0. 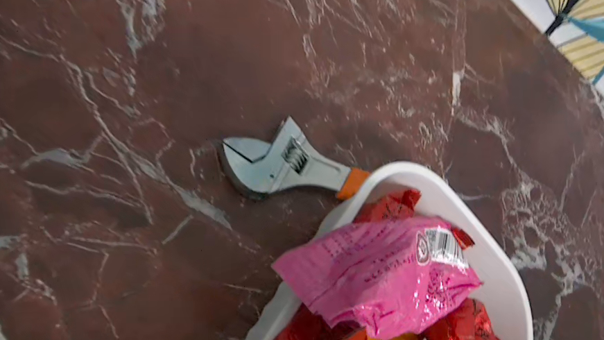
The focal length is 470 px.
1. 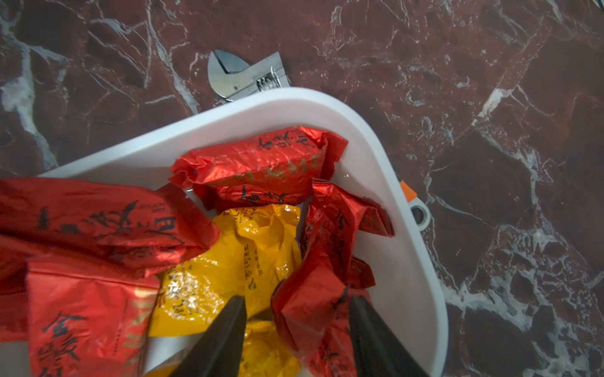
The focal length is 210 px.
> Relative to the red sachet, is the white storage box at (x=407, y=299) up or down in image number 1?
Down
